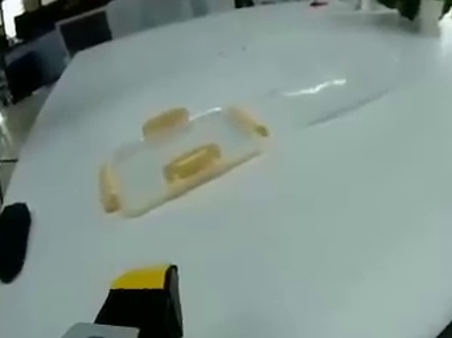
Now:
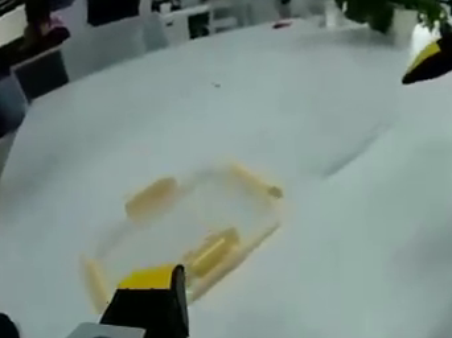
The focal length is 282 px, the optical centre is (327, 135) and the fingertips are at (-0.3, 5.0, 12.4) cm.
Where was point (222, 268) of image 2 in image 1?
[204, 176]
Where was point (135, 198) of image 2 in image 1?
[150, 121]
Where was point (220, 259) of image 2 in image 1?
[201, 167]
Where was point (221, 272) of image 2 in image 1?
[202, 179]
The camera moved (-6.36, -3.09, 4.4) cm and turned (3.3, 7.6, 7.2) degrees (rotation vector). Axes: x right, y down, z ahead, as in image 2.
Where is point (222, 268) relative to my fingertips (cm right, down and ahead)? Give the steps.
Same point in image 1: (204, 176)
Lens distortion: large, but it has little effect on this depth
Corrected for the turn = (204, 176) rotated by (-3.3, -7.6, -7.2) degrees = (163, 215)
Disparity in x = 163 - 222 = -59 px
Pixels from centre = 163 - 327 = -164 px
Depth = (focal length * move right - pixels from centre * move ahead) / disparity = (282 * (-6.36) - (-164) * 4.4) / (-59) = (-1793.52 - (-721.6)) / (-59) = -1071.92 / (-59) = 18.2 cm
Right of the camera: about -7.7 cm
Down from the camera: about 9.9 cm
From the fingertips = (right, down, depth) - fingertips = (-7.7, 9.9, 18.2) - (-0.3, 5.0, 12.4) = (-7.4, 4.9, 5.8) cm
If I closed now, would that point be between the fingertips? no
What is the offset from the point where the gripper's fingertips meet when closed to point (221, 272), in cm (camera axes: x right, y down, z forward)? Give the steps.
Same point in image 1: (202, 179)
Lens distortion: large, but it has little effect on this depth
Corrected for the turn = (202, 179) rotated by (-3.3, -7.6, -7.2) degrees = (161, 219)
Disparity in x = 161 - 221 = -60 px
Pixels from centre = 161 - 327 = -166 px
Depth = (focal length * move right - pixels from centre * move ahead) / disparity = (282 * (-6.36) - (-166) * 4.4) / (-60) = (-1793.52 - (-730.4)) / (-60) = -1063.12 / (-60) = 17.7 cm
Right of the camera: about -7.7 cm
Down from the camera: about 10.0 cm
From the fingertips = (right, down, depth) - fingertips = (-7.7, 10.0, 17.7) - (-0.3, 5.0, 12.4) = (-7.4, 5.0, 5.3) cm
If I closed now, would that point be between the fingertips? no
